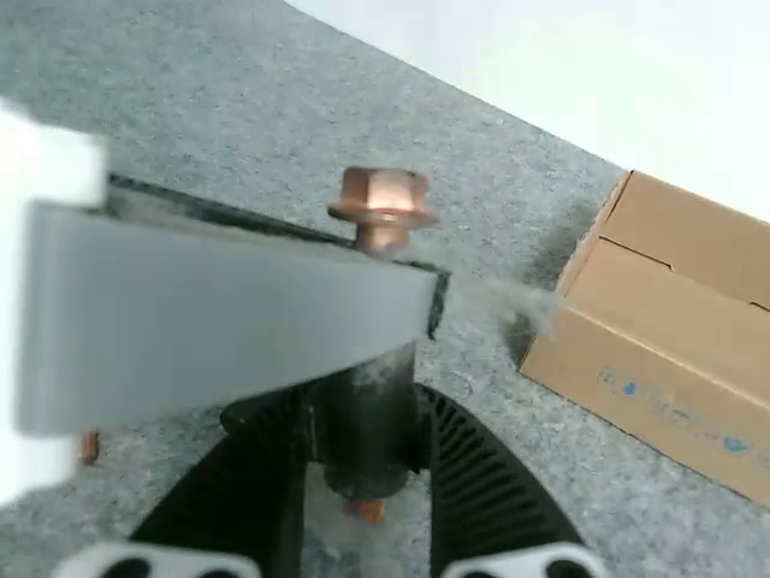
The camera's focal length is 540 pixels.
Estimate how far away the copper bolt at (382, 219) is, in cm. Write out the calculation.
Real span ≈ 1.5 cm
Edge pixels: (381, 252), (384, 169)
Apparent span = sqrt((384 - 381)^2 + (252 - 169)^2) = 83 px
Depth = focal length * real span / apparent span = 540 * 1.5 / 83 = 9.8 cm
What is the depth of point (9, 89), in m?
0.388
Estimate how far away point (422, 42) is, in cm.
52.6
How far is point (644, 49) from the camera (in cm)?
40.6
